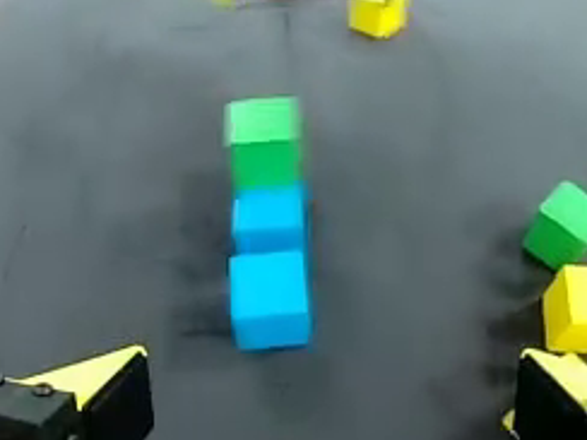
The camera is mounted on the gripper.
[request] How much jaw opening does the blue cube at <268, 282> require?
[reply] 0.030 metres.
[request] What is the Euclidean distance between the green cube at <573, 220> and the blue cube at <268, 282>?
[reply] 0.148 metres.
